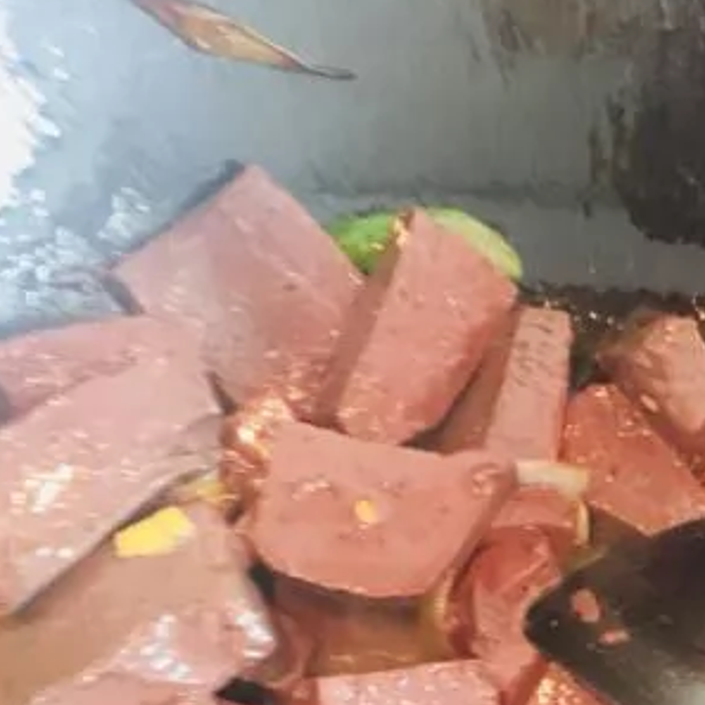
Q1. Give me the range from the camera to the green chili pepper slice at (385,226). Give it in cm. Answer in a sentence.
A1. The distance from the camera to the green chili pepper slice at (385,226) is 37.3 cm.

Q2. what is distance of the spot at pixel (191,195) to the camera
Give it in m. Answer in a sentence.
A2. The estimated depth of the spot at pixel (191,195) from the camera is 0.366 m.

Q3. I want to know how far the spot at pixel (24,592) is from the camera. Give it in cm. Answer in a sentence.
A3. From where the picture was taken, the spot at pixel (24,592) is about 33.2 cm away.

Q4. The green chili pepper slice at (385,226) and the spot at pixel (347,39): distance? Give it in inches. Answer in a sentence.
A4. The Euclidean distance from the green chili pepper slice at (385,226) to the spot at pixel (347,39) measures 1.1 in.

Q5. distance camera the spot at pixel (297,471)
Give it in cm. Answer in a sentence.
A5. The camera is separated from the spot at pixel (297,471) by 34.4 cm.

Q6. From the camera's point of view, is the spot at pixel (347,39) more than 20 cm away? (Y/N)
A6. Y.

